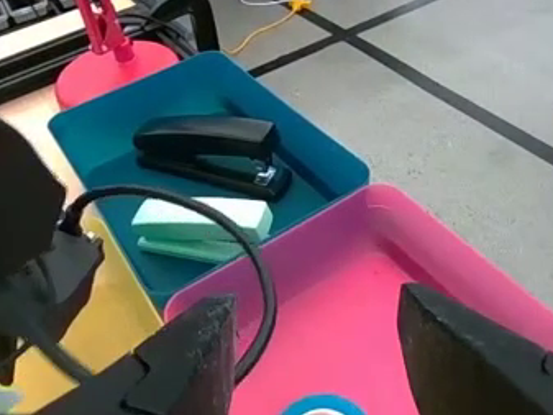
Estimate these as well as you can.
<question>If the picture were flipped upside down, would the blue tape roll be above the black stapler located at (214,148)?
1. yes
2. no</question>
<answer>1. yes</answer>
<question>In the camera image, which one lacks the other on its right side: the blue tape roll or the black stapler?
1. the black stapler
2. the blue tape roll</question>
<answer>2. the blue tape roll</answer>
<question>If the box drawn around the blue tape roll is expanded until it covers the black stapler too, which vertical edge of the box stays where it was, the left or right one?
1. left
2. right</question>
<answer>2. right</answer>
